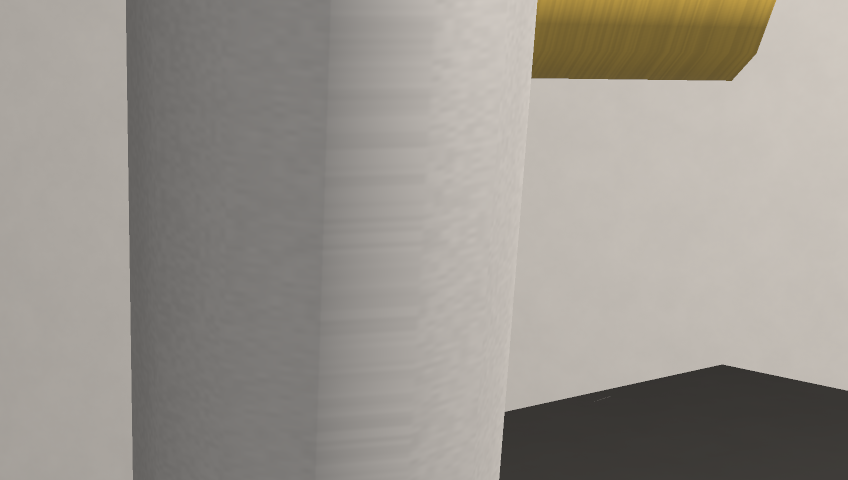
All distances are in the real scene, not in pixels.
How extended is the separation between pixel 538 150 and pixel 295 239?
209.2cm

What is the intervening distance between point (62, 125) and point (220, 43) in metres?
2.321

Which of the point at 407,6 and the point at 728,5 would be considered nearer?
the point at 407,6

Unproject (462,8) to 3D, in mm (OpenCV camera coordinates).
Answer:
(5, -32, 199)

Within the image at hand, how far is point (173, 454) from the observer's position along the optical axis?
0.735 feet

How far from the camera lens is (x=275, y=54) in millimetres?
196

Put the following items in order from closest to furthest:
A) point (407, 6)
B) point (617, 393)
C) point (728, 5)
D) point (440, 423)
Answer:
point (407, 6) → point (440, 423) → point (728, 5) → point (617, 393)

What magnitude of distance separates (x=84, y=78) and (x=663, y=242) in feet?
3.232

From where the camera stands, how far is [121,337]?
97.08 inches

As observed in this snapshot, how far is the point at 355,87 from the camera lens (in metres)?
0.197

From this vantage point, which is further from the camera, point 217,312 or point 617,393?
point 617,393

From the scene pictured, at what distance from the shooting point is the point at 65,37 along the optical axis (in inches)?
95.23

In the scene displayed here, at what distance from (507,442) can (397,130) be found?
909 millimetres

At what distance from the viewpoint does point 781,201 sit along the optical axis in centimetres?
221.6

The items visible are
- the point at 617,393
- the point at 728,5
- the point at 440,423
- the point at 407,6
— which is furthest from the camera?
the point at 617,393

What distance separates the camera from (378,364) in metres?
0.212

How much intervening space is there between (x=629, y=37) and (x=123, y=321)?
2164 millimetres

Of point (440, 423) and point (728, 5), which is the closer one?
point (440, 423)

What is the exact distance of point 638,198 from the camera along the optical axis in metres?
2.259

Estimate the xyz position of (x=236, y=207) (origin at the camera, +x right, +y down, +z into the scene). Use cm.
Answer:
(-2.6, -0.5, 20.4)

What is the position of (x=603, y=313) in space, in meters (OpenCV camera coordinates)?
(0.282, 0.115, 2.293)

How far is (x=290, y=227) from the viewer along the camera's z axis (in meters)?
0.203

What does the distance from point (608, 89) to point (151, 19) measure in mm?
2078
